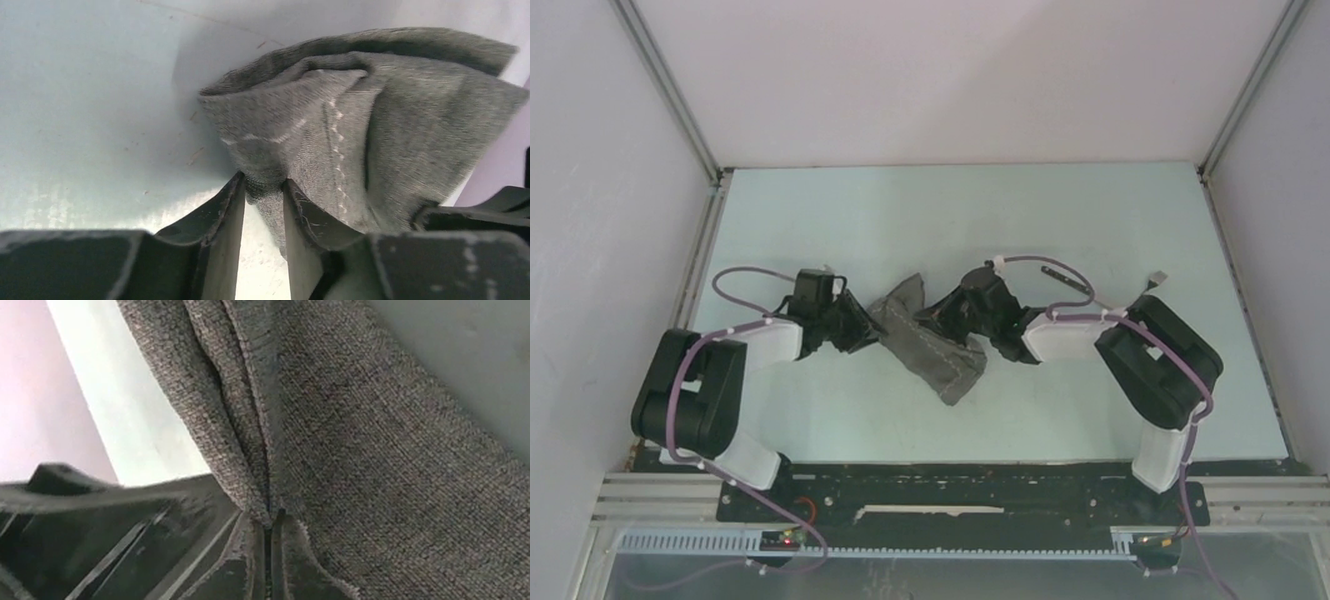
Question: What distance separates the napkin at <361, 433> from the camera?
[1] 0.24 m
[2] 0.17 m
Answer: 2

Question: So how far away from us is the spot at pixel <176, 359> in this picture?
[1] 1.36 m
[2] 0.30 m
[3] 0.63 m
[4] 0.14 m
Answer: 4

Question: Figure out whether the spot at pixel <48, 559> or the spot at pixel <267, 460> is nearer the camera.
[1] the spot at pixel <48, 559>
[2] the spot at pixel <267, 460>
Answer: 2

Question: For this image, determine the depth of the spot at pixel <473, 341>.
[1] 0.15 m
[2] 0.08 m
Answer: 1

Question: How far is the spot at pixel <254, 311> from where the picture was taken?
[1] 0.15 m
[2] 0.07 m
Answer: 1

